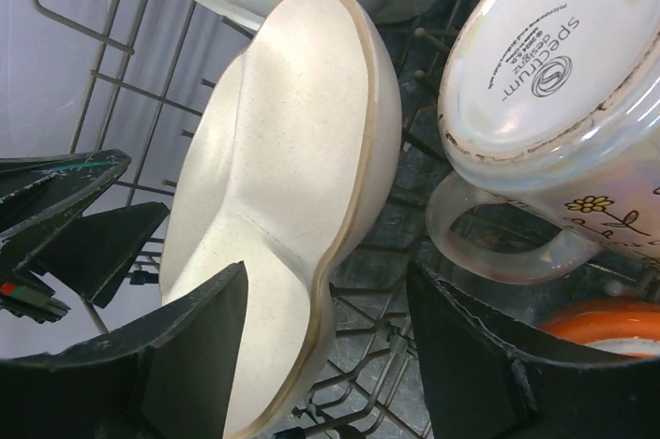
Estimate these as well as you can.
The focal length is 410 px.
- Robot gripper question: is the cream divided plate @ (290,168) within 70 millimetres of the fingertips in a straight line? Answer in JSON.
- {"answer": true}
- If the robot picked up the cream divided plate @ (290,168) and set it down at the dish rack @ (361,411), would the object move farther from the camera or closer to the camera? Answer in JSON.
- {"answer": "farther"}
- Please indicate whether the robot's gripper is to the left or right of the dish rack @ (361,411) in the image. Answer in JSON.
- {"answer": "left"}
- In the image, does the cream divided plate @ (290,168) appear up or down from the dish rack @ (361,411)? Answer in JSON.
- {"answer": "up"}
